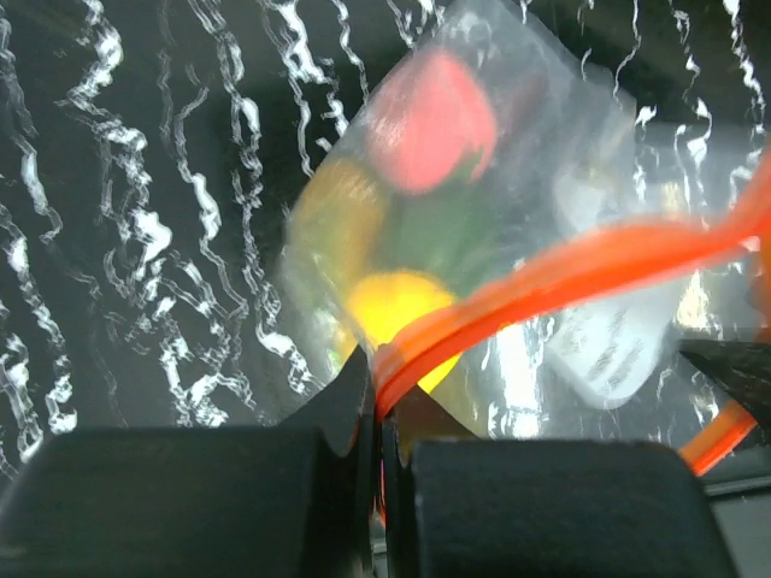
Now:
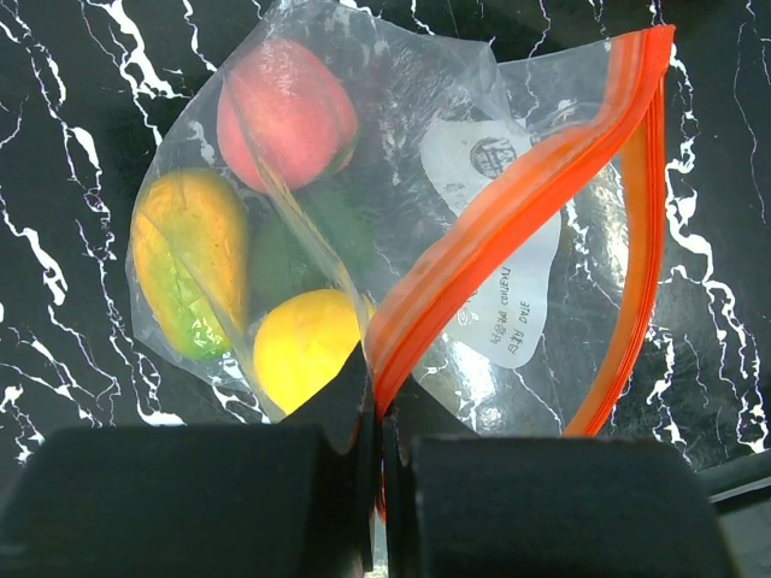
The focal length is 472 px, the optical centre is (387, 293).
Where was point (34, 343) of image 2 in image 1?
[188, 266]
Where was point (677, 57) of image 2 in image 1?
[753, 78]
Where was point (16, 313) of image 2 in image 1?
[179, 238]
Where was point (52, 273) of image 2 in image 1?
[207, 212]
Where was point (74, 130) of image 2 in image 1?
[244, 101]
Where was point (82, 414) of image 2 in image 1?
[215, 327]
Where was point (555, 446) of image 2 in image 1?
on the gripper
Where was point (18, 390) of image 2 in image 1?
[172, 301]
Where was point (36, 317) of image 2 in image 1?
[193, 244]
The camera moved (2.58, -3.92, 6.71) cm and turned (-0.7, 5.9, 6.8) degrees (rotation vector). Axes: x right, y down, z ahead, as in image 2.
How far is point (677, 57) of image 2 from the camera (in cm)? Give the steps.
Match in image 1: (753, 78)
Lens distortion: small
Without the rotation = (753, 78) rotated by (0.7, -5.9, -6.8) degrees = (657, 49)
Parallax in x = 657 - 677 = -20 px
Pixels from centre = 657 - 387 = 270 px
Depth = (focal length * move right - pixels from centre * move ahead) / parallax = (472 * 2.58 - 270 * 6.71) / (-20) = (1217.76 - 1811.7) / (-20) = -593.94 / (-20) = 29.7 cm
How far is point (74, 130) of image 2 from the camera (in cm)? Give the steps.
Match in image 1: (244, 101)
Lens distortion: small
Without the rotation = (244, 101) rotated by (0.7, -5.9, -6.8) degrees = (165, 108)
Parallax in x = 165 - 74 = 91 px
Pixels from centre = 165 - 387 = -222 px
Depth = (focal length * move right - pixels from centre * move ahead) / parallax = (472 * 2.58 - (-222) * 6.71) / 91 = (1217.76 - (-1489.62)) / 91 = 2707.38 / 91 = 29.8 cm
